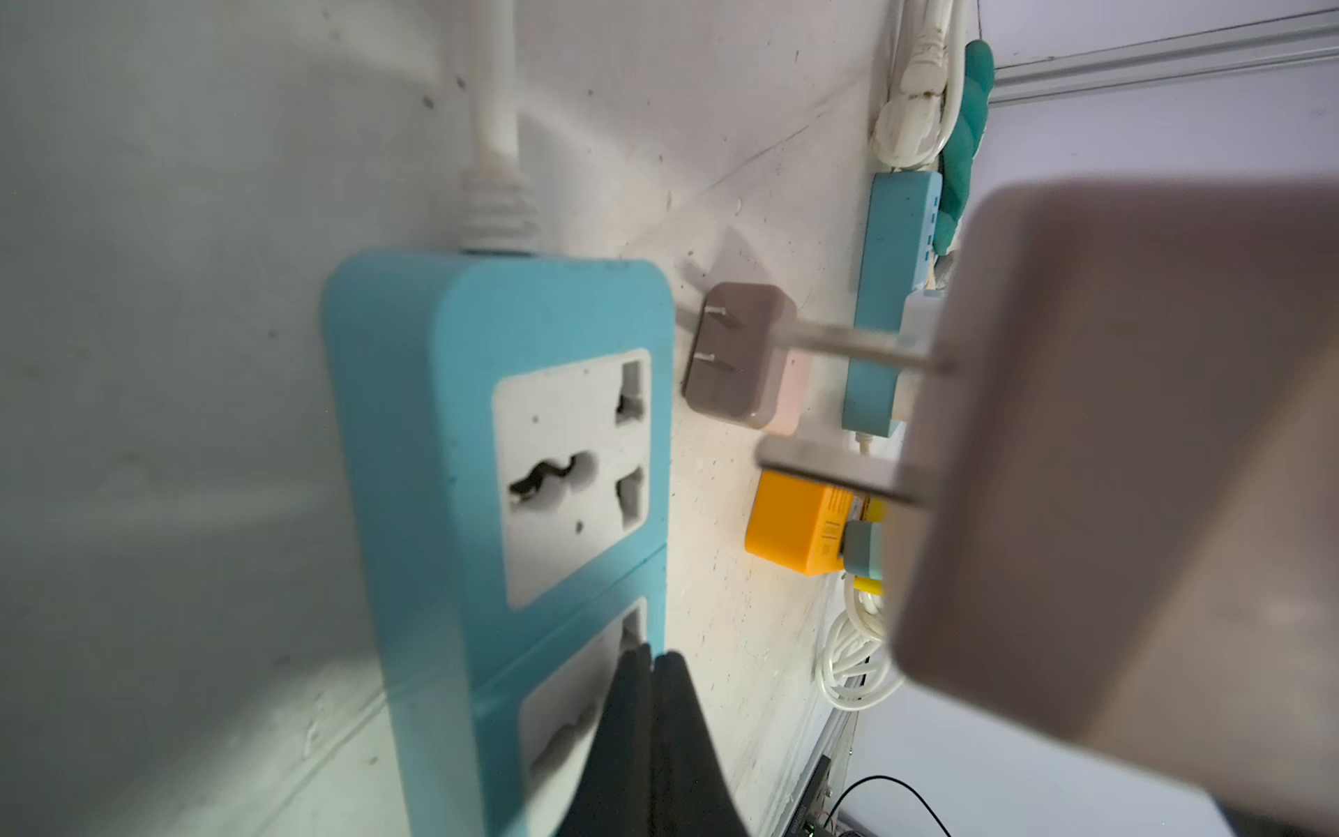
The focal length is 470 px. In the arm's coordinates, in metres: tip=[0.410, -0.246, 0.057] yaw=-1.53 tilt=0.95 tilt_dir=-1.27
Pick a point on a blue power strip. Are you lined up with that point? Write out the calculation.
Blue power strip: pixel (434, 434)
Going straight down, the gripper lands at: (630, 661)
Error right in the picture: about -0.036 m
Error up in the picture: about 0.056 m
Picture right, in the arm's axes = (cos(yaw), sin(yaw)) = (cos(-1.53), sin(-1.53)) = (0.041, -0.999)
Picture up, in the arm's axes = (-sin(yaw), cos(yaw)) = (0.999, 0.041)
Move = error right * picture right + error up * picture up = -0.036 * (0.041, -0.999) + 0.056 * (0.999, 0.041) = (0.054, 0.038) m
Target = tip + move = (0.410, -0.246) + (0.054, 0.038) = (0.464, -0.208) m
Length of the move = sqrt(0.054^2 + 0.038^2) = 0.066 m
Lined up (within 0.02 m)? 0.066 >= 0.02, so no
